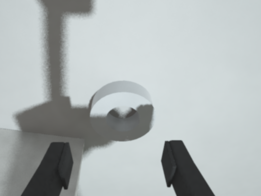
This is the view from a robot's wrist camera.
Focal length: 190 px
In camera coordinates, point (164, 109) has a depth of 195mm.
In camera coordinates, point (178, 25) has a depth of 145mm.
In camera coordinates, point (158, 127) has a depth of 210mm.
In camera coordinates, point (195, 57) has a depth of 163mm.
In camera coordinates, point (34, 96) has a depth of 176mm.
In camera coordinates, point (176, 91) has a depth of 182mm.
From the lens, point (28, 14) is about 133mm away.
